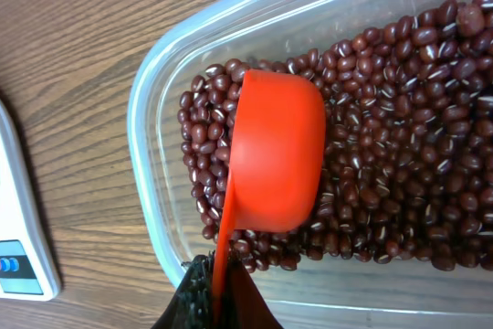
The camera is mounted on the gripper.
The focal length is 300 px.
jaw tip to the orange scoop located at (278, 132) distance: 0.05 m
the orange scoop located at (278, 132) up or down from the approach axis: up
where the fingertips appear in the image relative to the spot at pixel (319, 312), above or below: above
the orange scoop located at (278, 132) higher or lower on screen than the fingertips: higher
